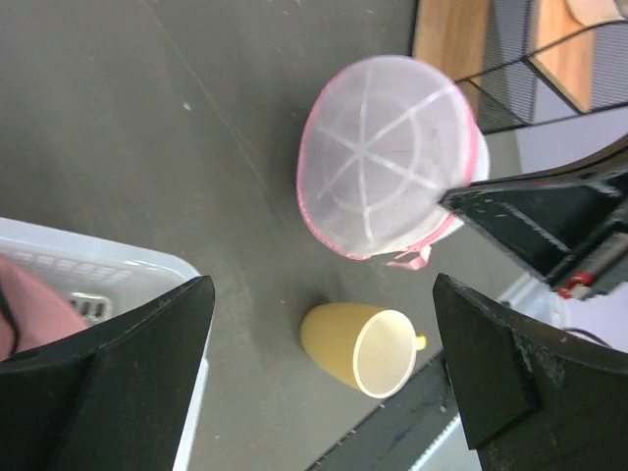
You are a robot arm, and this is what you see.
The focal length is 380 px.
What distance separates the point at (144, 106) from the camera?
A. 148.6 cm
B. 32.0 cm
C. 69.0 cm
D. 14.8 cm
B
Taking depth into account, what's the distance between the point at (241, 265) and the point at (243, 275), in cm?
1.0 cm.
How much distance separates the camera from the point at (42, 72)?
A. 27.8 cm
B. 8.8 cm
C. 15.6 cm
A
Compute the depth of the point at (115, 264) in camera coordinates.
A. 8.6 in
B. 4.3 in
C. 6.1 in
A
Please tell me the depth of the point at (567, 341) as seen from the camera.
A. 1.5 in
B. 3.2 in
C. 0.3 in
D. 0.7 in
B
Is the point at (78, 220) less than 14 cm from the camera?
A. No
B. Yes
A
